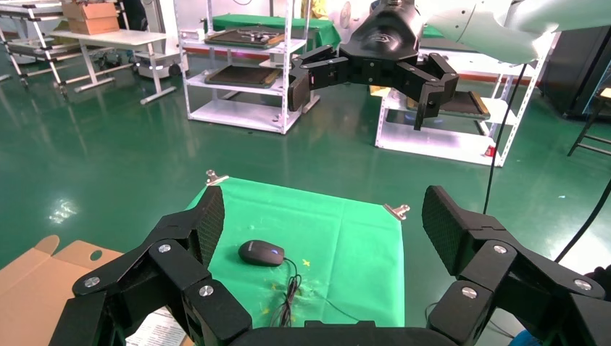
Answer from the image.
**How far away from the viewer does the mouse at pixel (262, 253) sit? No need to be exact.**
67cm

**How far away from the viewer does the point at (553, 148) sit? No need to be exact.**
263cm

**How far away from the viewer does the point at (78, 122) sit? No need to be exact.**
277cm

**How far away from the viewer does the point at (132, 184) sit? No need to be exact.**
207cm

